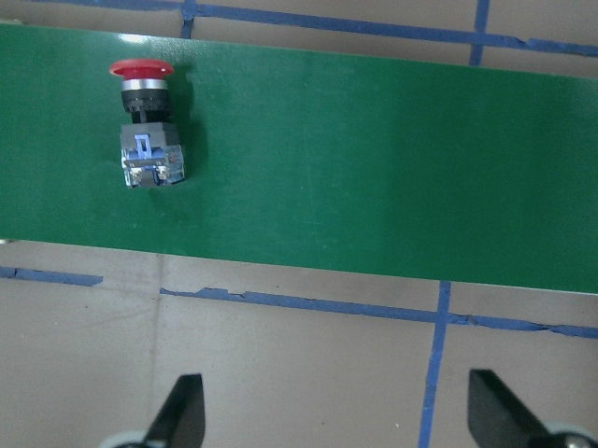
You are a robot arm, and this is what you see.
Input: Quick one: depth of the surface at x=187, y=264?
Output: approximately 380 mm
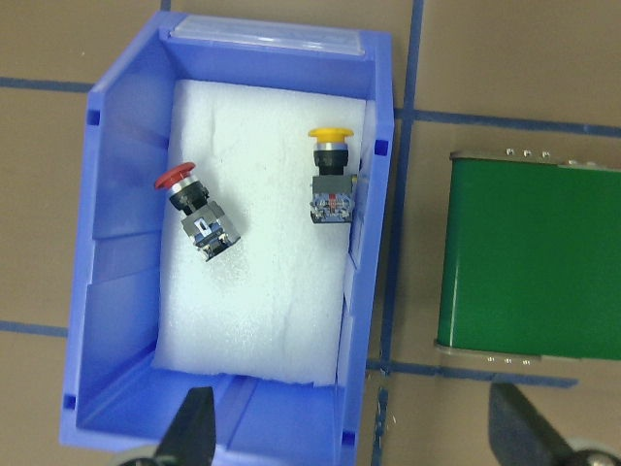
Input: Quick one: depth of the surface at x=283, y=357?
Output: approximately 400 mm
